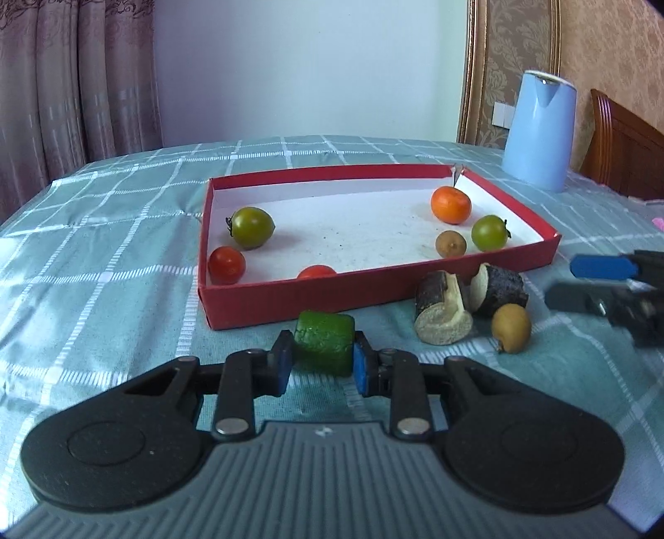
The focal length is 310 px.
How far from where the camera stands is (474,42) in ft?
2.501

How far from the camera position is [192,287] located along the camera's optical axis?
20.8 centimetres

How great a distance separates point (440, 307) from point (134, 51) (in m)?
1.353

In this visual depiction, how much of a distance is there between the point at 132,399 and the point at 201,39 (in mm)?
1313

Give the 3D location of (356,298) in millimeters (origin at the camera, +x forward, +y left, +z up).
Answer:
(188, -20, -21)

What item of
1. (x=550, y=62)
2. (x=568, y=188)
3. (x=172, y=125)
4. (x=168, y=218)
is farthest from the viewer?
(x=172, y=125)

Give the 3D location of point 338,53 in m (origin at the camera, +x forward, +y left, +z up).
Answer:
(0.936, -0.051, 0.763)

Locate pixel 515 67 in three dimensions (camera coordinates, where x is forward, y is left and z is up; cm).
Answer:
(78.6, -69.0, 70.5)

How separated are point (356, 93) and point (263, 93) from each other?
0.353 m

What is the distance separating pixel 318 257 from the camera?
0.242 metres

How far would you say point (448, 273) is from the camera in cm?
18.2

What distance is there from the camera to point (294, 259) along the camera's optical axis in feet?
0.782

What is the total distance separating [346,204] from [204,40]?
1.110m

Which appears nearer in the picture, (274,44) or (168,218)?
(168,218)

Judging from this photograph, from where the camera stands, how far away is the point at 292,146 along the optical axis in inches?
21.67

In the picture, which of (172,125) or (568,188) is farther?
(172,125)

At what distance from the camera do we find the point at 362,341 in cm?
13.3

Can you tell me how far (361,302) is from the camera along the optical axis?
0.191 metres

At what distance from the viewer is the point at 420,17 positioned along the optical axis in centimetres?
81.4

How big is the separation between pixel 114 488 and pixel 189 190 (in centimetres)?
37.5

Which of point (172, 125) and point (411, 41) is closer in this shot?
point (411, 41)

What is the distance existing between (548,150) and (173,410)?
2.128 feet

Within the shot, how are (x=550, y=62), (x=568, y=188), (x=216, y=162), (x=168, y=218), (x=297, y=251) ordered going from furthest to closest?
(x=550, y=62) > (x=568, y=188) > (x=216, y=162) > (x=168, y=218) > (x=297, y=251)
